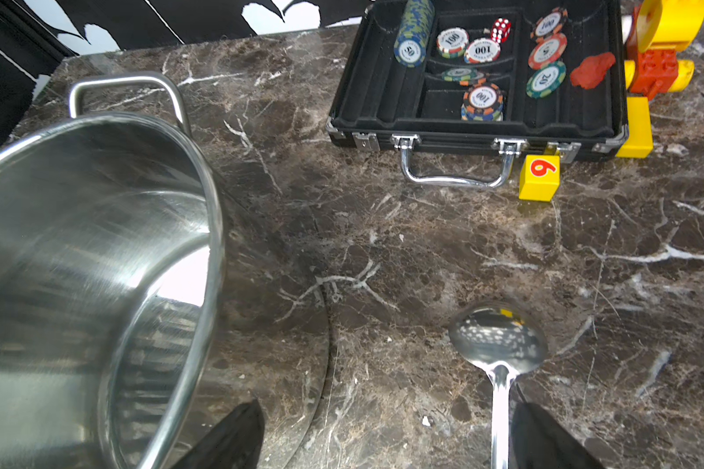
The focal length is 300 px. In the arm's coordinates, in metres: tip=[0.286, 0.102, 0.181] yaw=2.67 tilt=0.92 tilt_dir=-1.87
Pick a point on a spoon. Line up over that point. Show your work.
Spoon: at (498, 352)
Spot straight below the gripper: (429, 403)
Offset right in the image ≈ 0.053 m
Offset up in the image ≈ 0.032 m
Image right, in the arm's axes = (cos(yaw), sin(yaw)) = (cos(2.67), sin(2.67)) = (-0.891, 0.454)
Image up, in the arm's axes = (-sin(yaw), cos(yaw)) = (-0.454, -0.891)
Move = offset right × image right + offset up × image up = 0.053 × (-0.891, 0.454) + 0.032 × (-0.454, -0.891) = (-0.062, -0.004) m
Target = tip + move = (0.286, 0.102) + (-0.062, -0.004) = (0.224, 0.098) m
Distance to move = √((-0.062)² + (-0.004)²) = 0.062 m
Lined up to begin with (within 0.02 m)? 0.062 ≥ 0.02, so no
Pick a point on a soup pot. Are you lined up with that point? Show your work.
Soup pot: at (57, 249)
Spot straight below the gripper: (429, 403)
Offset right in the image ≈ -0.281 m
Offset up in the image ≈ 0.102 m
Image right, in the arm's axes = (cos(yaw), sin(yaw)) = (cos(2.67), sin(2.67)) = (-0.891, 0.454)
Image up, in the arm's axes = (-sin(yaw), cos(yaw)) = (-0.454, -0.891)
Move = offset right × image right + offset up × image up = -0.281 × (-0.891, 0.454) + 0.102 × (-0.454, -0.891) = (0.204, -0.218) m
Target = tip + move = (0.286, 0.102) + (0.204, -0.218) = (0.490, -0.116) m
Distance to move = √(0.204² + (-0.218)²) = 0.299 m
Lined up (within 0.02 m)? 0.299 ≥ 0.02, so no
